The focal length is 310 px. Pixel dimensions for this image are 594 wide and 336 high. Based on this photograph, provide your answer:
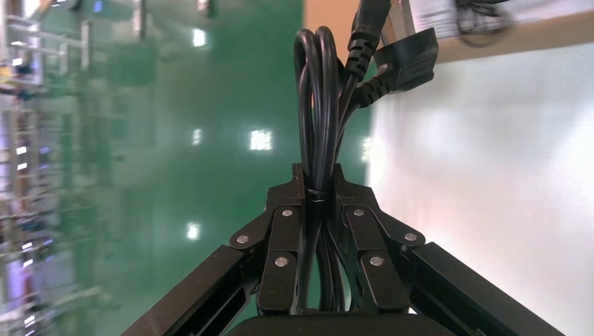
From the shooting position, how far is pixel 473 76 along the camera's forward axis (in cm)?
26.0

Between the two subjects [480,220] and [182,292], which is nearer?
[182,292]

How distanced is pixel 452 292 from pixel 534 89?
0.23 m

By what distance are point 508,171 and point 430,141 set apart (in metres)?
0.07

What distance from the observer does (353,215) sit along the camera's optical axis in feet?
0.40

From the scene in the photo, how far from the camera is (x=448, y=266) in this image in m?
0.09

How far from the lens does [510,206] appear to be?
24.9cm

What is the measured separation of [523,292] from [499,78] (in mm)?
177

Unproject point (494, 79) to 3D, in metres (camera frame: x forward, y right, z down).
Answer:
(0.251, 0.164, -0.077)

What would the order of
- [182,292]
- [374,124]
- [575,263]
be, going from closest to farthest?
[182,292] < [575,263] < [374,124]

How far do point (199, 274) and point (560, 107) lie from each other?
0.904 ft

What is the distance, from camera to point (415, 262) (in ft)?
0.33

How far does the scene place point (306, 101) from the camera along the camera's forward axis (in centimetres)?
14.8

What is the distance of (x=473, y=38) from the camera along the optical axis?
25.7 centimetres

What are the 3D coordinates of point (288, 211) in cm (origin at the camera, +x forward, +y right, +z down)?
(12.4, -0.4, 1.6)

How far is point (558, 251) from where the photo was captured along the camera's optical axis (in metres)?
0.23

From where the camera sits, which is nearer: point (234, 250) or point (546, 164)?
point (234, 250)
